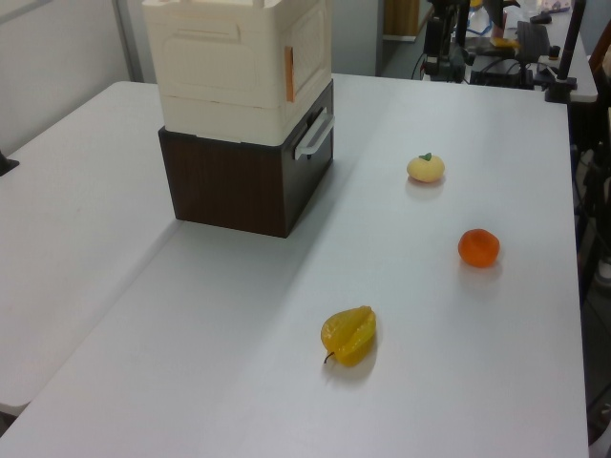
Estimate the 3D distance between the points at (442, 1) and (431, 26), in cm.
4.5
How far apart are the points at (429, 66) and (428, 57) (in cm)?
1.5
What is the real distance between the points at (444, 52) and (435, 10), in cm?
13.0
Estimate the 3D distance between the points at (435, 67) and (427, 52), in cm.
4.4
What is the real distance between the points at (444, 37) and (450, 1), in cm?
5.9
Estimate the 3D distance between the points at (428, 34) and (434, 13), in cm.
4.0
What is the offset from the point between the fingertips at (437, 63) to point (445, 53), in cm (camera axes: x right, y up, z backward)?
2.1, 2.6, -2.8
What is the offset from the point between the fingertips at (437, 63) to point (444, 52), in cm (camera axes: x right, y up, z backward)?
1.8, 2.9, -2.7
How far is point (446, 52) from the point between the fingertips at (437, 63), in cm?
4.4
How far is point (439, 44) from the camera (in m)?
0.958
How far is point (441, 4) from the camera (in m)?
0.952
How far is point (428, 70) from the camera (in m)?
1.009
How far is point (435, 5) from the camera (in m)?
0.958
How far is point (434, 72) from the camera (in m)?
1.010
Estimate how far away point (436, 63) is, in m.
1.003
